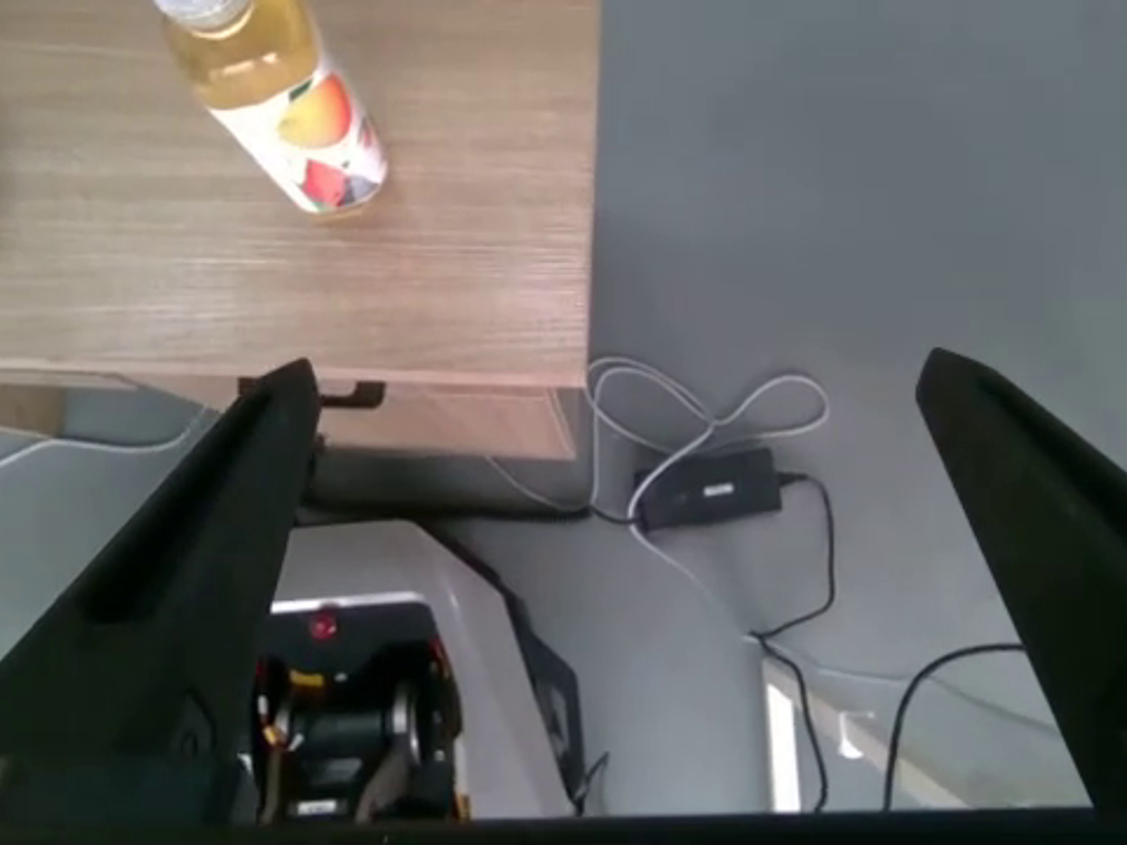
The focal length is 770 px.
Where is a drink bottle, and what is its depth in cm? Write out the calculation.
Position in the image: (268, 95)
Edge pixels: (222, 123), (333, 61)
Span in the image = √((333 - 222)² + (123 - 61)²) = 127 px
True span ≈ 5.8 cm
Depth = focal length × true span / span in the image = 770 × 5.8 / 127 = 35.2 cm
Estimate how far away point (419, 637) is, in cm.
97.5
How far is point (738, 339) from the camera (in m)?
1.229
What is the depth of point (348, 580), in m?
0.935
